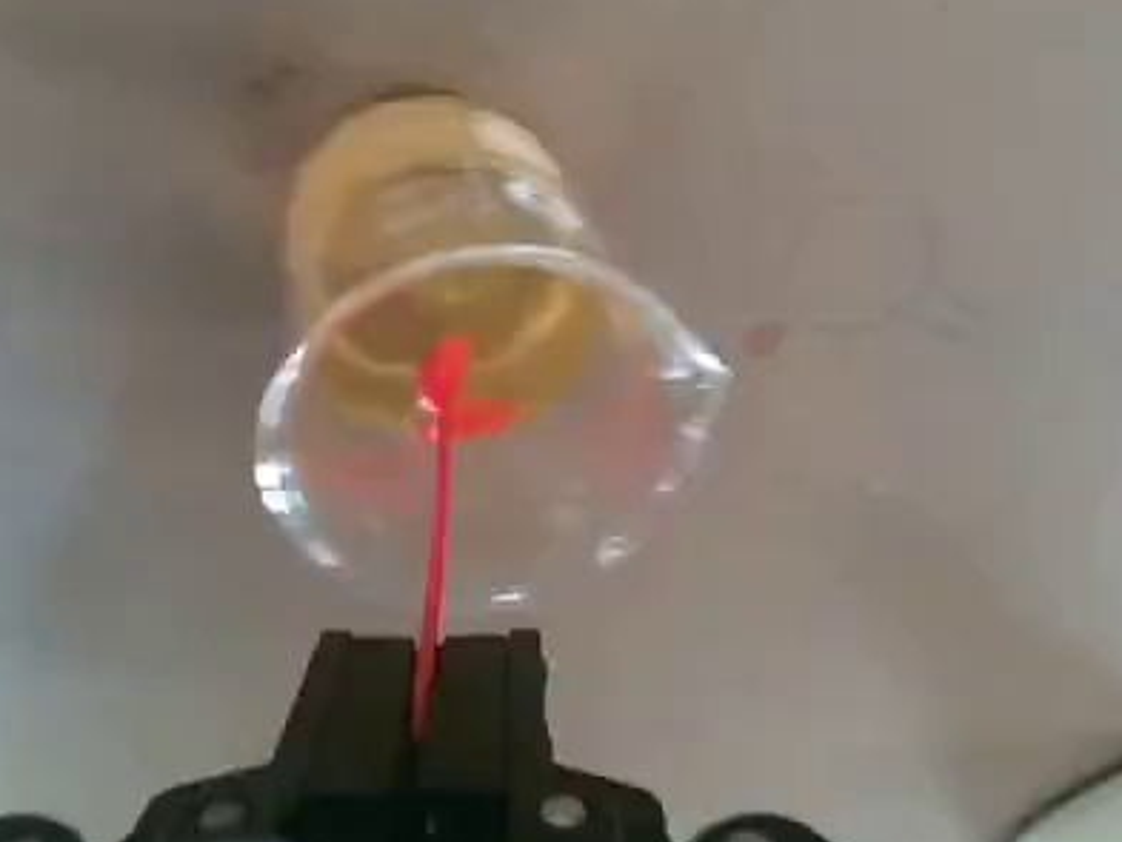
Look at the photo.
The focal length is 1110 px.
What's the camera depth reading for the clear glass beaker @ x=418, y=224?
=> Depth: 19.8 cm.
